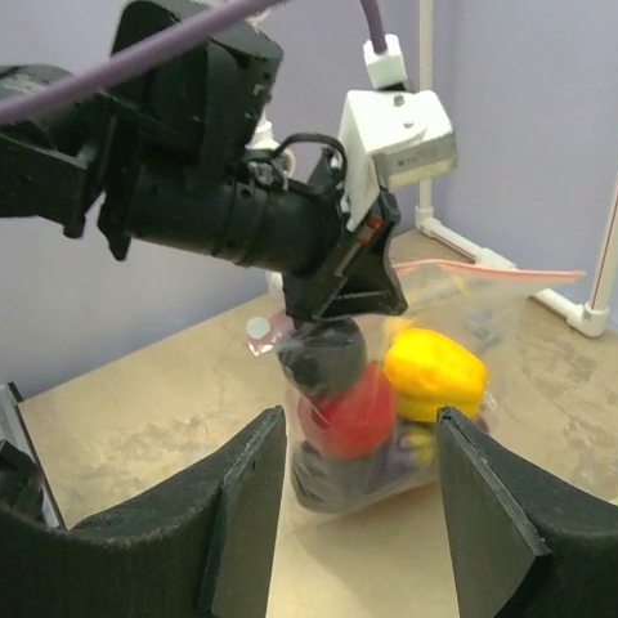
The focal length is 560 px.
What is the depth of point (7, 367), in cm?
73.4
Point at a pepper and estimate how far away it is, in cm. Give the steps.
Location: (435, 372)
Edges: (423, 421), (444, 335)
Apparent size = √((444 - 423)² + (421 - 335)²) = 89 px
Physical size ≈ 7.8 cm
Depth = focal length × physical size / apparent size = 560 × 7.8 / 89 = 49.1 cm
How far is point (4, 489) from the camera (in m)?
0.45
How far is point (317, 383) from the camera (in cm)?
39.3
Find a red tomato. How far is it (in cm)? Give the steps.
Location: (348, 421)
Edges: (306, 439), (395, 397)
Apparent size = √((395 - 306)² + (439 - 397)²) = 98 px
Physical size ≈ 7.8 cm
Depth = focal length × physical size / apparent size = 560 × 7.8 / 98 = 44.6 cm
